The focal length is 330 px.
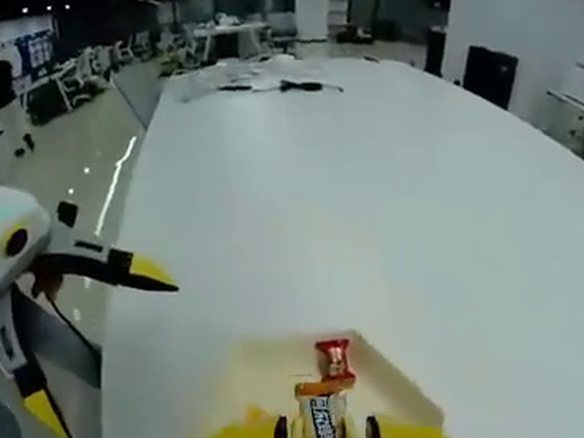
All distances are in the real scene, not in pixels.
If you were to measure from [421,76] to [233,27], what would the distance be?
14.566 feet

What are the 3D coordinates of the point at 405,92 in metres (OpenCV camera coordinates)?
(0.385, -0.460, 1.076)

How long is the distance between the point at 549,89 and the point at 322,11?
423.1cm

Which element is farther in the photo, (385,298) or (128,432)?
(385,298)

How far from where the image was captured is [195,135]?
0.77m

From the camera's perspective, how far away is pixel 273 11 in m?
4.96

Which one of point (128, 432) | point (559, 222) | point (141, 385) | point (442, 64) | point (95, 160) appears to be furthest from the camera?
point (95, 160)

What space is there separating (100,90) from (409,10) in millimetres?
5364

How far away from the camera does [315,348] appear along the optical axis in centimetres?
29.1

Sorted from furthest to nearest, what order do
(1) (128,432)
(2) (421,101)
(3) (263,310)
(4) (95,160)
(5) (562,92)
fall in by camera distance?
(4) (95,160)
(5) (562,92)
(2) (421,101)
(3) (263,310)
(1) (128,432)

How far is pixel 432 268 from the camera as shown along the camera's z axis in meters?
0.40

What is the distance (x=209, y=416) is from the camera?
0.24 metres

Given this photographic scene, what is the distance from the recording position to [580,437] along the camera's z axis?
18.5 cm

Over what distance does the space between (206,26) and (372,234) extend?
19.444 feet

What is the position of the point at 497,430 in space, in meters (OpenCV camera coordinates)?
(0.187, 0.191, 0.218)

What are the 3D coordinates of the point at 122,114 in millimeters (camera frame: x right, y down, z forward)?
(-2293, -1466, 3961)

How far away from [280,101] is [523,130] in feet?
2.53

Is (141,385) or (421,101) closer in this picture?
(141,385)

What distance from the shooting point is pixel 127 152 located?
2.94 m

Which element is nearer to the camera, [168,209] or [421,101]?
[168,209]

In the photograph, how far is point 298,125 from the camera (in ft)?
2.57

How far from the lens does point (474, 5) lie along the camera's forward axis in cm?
216.5

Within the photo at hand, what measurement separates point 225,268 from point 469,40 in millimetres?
2978
